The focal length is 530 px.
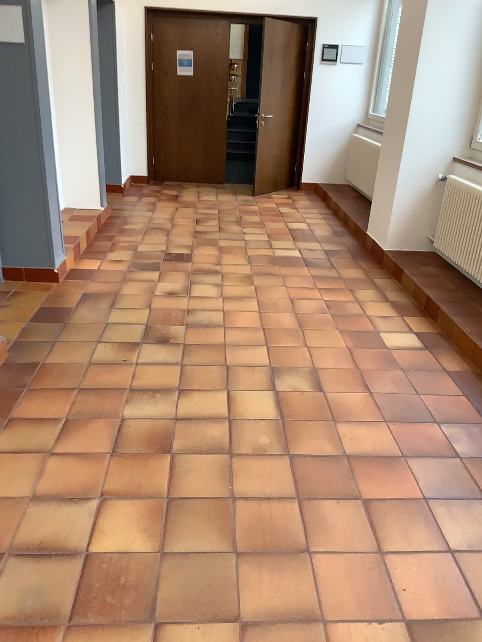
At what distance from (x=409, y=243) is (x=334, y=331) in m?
1.70

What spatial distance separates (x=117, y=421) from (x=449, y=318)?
7.43 ft

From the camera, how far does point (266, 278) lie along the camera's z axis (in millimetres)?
4250

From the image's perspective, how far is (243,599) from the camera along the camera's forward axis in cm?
164

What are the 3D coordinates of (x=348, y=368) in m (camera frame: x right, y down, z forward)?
(0.61, 0.31, 3.01)

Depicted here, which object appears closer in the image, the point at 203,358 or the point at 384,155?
the point at 203,358

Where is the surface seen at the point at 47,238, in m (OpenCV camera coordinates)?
(-1.40, -0.55, 3.88)

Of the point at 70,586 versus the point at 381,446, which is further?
the point at 381,446

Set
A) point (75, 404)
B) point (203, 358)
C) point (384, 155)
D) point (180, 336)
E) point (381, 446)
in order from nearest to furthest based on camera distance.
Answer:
point (381, 446), point (75, 404), point (203, 358), point (180, 336), point (384, 155)

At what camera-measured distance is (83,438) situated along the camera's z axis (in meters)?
2.30

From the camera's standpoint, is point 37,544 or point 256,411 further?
point 256,411

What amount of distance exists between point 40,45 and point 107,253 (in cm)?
168

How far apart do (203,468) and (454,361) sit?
5.68 ft

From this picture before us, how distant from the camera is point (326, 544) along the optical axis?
1851 mm

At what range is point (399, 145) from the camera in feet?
14.5

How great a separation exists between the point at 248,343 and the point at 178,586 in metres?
1.72

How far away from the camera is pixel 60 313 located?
3.44 m

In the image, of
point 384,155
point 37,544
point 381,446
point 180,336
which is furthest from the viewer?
point 384,155

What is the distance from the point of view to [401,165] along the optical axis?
14.6ft

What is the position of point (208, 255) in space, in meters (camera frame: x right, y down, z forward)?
(-0.28, -0.51, 4.68)

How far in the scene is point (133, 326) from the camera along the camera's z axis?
334 centimetres

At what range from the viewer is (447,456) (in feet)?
7.62

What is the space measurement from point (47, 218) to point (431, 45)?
3166 millimetres
